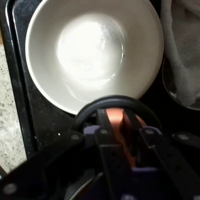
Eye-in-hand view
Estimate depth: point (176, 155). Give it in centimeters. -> 10.2 centimeters.
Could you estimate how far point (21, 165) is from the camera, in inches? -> 3.6 inches.
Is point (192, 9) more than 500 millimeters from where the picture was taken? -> Nope.
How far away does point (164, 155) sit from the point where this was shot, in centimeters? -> 10.0 centimeters.
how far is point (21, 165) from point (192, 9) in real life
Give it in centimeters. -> 26.4 centimeters.
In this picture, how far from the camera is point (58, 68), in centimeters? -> 29.7 centimeters.
